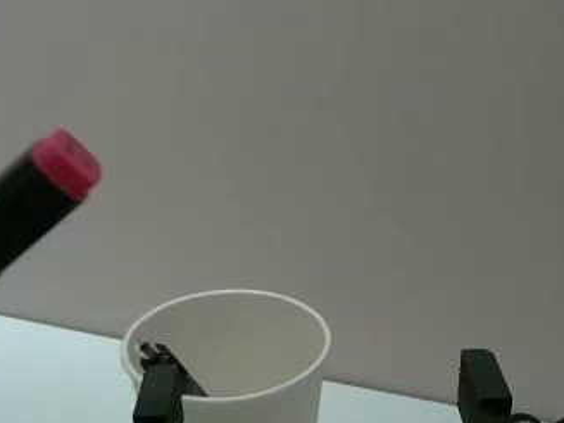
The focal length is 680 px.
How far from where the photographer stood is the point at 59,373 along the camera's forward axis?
46.8 centimetres

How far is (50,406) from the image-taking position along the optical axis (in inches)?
17.22

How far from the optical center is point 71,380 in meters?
0.46

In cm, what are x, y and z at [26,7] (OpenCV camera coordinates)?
(-16.2, -12.9, 42.9)

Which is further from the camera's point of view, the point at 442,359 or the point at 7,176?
the point at 442,359

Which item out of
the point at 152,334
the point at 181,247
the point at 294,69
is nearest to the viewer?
the point at 152,334

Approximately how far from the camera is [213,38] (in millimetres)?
391

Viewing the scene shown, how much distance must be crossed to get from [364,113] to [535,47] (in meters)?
0.10

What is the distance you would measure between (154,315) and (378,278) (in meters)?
0.15

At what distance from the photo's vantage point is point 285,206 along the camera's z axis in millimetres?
418

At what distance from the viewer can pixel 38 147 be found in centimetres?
12.7

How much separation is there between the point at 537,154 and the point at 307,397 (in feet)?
0.58

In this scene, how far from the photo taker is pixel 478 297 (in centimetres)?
39.4

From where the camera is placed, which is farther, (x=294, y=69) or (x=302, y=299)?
(x=302, y=299)

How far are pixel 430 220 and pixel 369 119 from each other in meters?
0.07

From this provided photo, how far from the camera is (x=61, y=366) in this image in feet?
1.56

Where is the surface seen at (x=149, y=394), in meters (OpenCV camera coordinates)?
(-0.030, 0.042, 0.158)

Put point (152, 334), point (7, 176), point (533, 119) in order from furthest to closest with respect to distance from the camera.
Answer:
point (533, 119)
point (152, 334)
point (7, 176)

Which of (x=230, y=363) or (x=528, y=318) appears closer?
(x=230, y=363)

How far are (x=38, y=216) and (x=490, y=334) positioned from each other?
329mm

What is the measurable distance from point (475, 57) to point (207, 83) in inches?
6.14

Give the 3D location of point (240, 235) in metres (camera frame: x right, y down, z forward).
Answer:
(-0.026, 0.015, 0.438)

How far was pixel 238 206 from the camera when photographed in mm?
430
